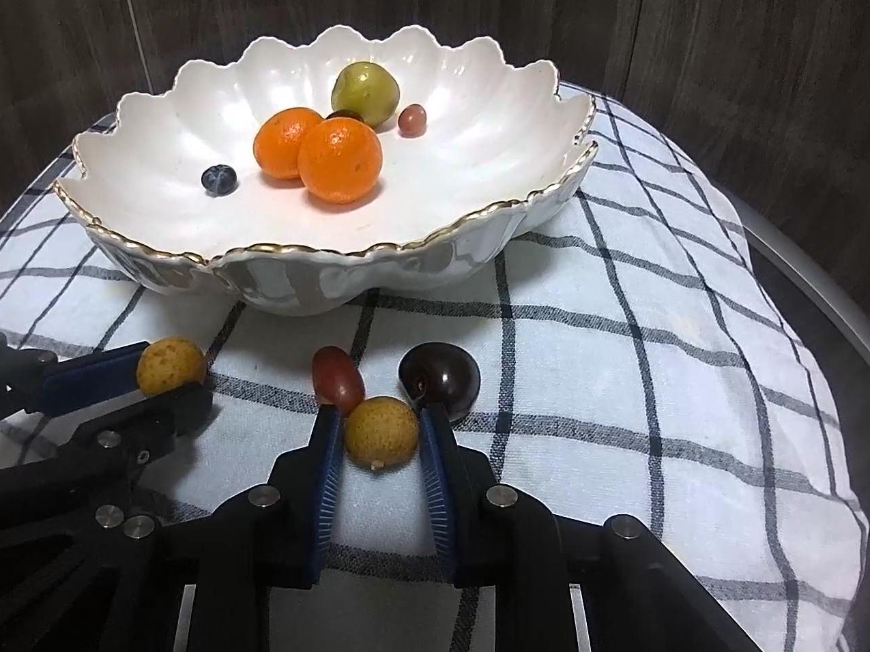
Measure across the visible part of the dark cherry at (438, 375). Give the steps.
True size ≈ 2.8 cm
Edges: (403, 357), (477, 395)
Apparent size = √((477 − 403)² + (395 − 357)²) = 83 px
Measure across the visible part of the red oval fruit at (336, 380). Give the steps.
True size ≈ 1.7 cm
Edges: (315, 393), (357, 369)
Apparent size = √((357 − 315)² + (393 − 369)²) = 48 px
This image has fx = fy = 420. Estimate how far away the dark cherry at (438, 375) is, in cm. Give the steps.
Depth = focal length × true size ÷ apparent size = 420 × 2.8 ÷ 83 = 14.2 cm
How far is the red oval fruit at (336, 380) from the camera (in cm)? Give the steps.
Depth = focal length × true size ÷ apparent size = 420 × 1.7 ÷ 48 = 14.9 cm
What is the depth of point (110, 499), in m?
0.08
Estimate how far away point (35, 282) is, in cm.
20.1
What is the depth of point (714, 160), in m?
0.33
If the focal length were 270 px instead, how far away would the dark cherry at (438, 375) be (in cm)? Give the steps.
Depth = focal length × true size ÷ apparent size = 270 × 2.8 ÷ 83 = 9.1 cm
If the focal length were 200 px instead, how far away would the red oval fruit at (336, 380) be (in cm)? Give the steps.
Depth = focal length × true size ÷ apparent size = 200 × 1.7 ÷ 48 = 7.1 cm
